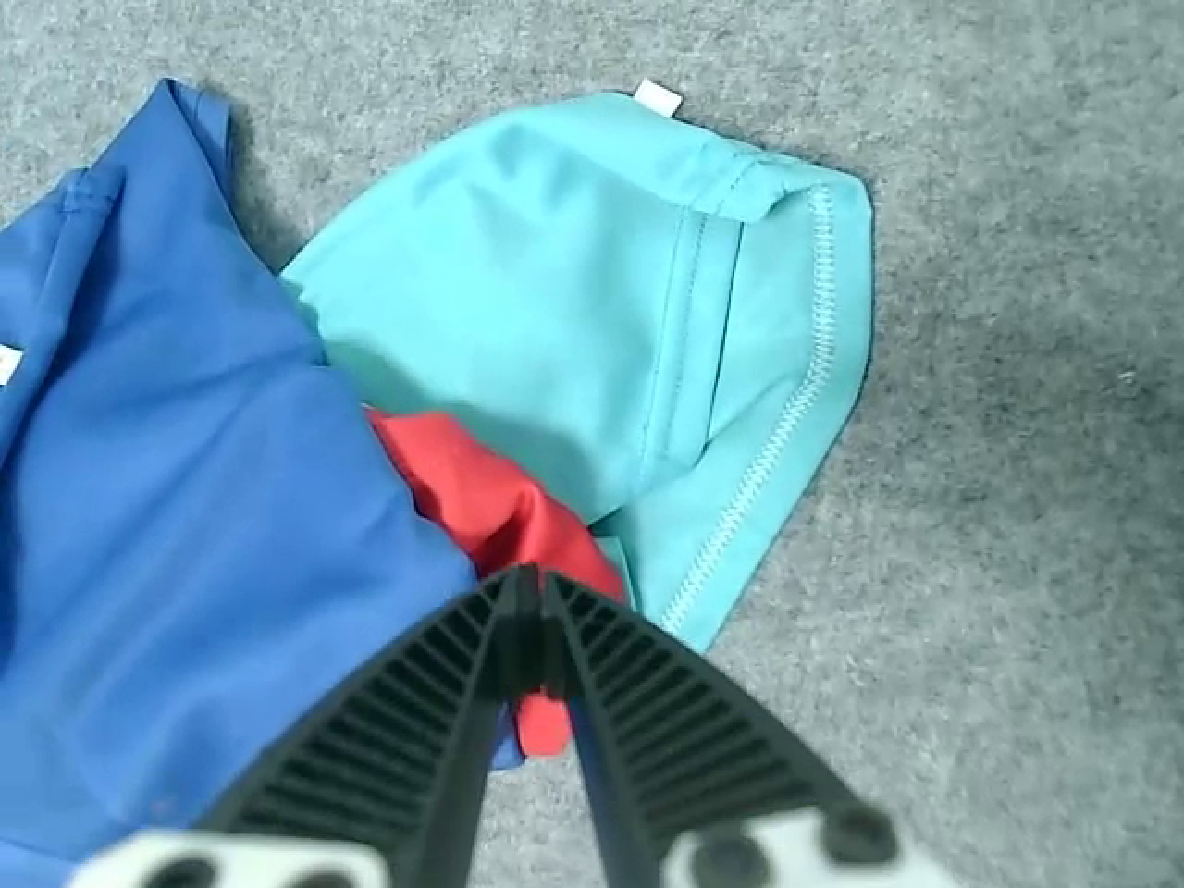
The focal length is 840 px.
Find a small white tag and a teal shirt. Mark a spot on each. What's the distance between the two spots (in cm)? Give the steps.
Small white tag: at (652, 93), depth ≈ 22.4 cm
Teal shirt: at (626, 291), depth ≈ 22.2 cm
Offset across the image ≈ 5.3 cm
Depth offset = 22.4 - 22.2 = 0.2 cm
Straight-line distance = sqrt(offset across the image^2 + depth offset^2) = sqrt(5.3^2 + 0.2^2) = 5.3 cm
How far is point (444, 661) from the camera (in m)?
0.110
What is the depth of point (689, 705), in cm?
9.8
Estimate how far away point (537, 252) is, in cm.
22.2
